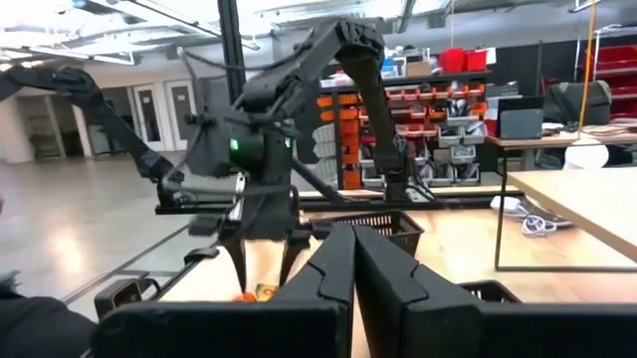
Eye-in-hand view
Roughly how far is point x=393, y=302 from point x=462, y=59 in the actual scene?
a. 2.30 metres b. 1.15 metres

a.

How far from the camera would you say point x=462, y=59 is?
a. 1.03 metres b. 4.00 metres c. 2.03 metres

c.

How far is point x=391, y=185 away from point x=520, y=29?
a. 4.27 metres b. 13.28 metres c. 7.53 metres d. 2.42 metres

a.

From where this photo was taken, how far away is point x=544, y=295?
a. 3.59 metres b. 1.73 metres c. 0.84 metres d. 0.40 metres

d.

